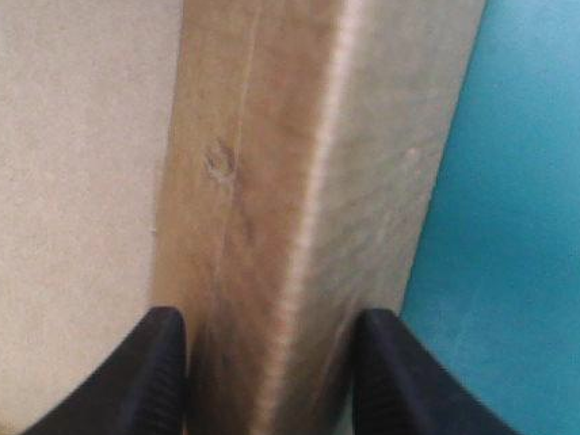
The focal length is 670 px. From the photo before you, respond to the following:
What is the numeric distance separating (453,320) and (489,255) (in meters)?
0.021

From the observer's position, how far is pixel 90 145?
0.204 meters

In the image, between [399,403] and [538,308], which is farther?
[538,308]

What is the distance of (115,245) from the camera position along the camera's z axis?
0.209 meters

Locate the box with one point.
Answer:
[292, 132]

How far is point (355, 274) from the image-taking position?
0.114m

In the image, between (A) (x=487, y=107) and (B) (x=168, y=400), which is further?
(A) (x=487, y=107)

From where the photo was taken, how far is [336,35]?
0.278 feet

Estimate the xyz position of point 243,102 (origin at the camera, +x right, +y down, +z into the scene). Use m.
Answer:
(-0.008, -0.020, 0.114)

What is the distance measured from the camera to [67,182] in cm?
20.9

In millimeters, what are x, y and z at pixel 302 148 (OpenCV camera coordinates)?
(2, -9, 91)

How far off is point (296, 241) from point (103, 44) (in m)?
0.129

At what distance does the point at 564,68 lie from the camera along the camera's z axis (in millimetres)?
168

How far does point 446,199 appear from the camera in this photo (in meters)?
0.181

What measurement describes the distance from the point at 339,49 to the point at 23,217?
16.4cm

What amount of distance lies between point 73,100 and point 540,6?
0.440 feet

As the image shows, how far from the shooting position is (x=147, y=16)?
0.188m
